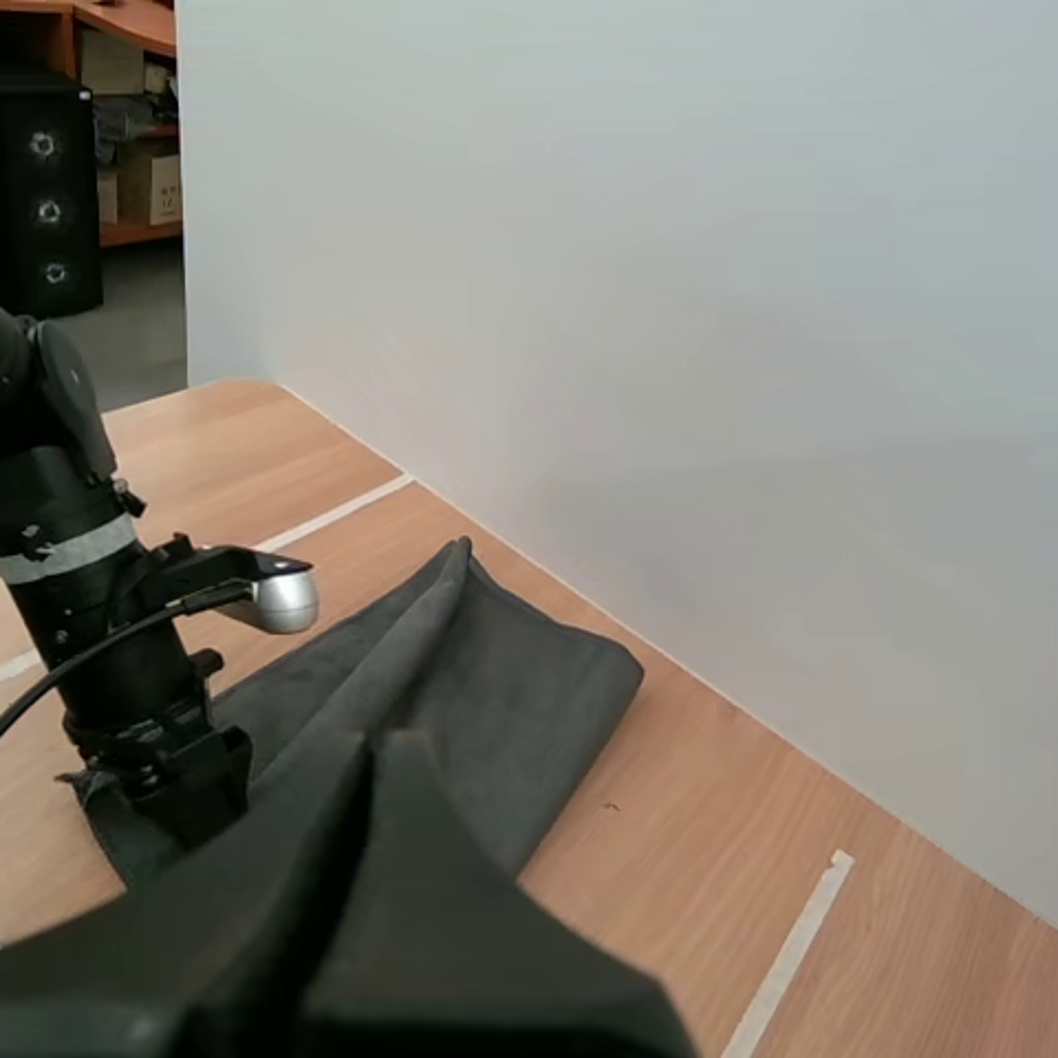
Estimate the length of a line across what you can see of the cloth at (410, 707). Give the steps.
Physical span ≈ 19.8 cm
Edge pixels: (314, 641), (559, 810)
Span in the image = √((559 − 314)² + (810 − 641)²) = 298 px
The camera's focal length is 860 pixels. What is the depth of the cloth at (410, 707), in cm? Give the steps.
Distance = focal length × physical span ÷ span in the image = 860 × 19.8 ÷ 298 = 57.1 cm
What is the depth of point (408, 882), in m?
0.07
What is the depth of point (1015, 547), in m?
0.47
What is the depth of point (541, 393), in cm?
63.6
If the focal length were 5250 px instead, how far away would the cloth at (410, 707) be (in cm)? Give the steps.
Distance = focal length × physical span ÷ span in the image = 5250 × 19.8 ÷ 298 = 348.8 cm
